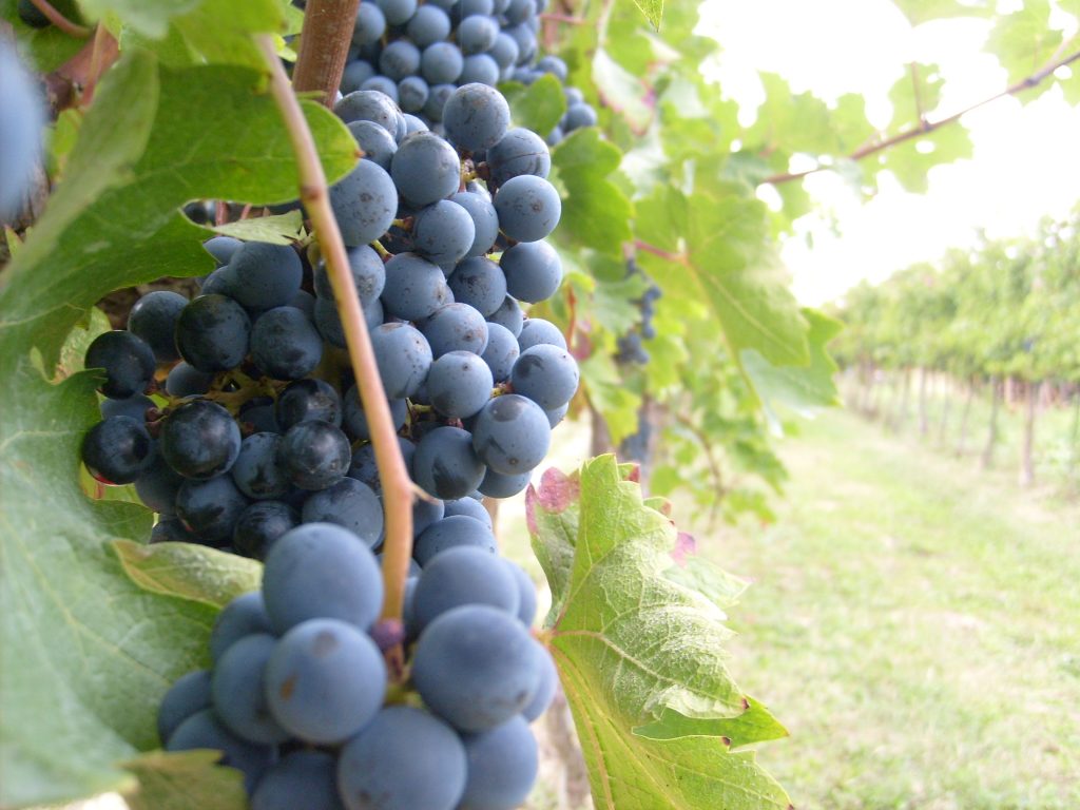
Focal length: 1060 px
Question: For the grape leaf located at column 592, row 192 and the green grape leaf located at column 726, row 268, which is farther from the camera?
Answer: green grape leaf

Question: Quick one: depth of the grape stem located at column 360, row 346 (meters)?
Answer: 0.141

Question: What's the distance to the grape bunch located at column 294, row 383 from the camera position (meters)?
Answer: 0.184

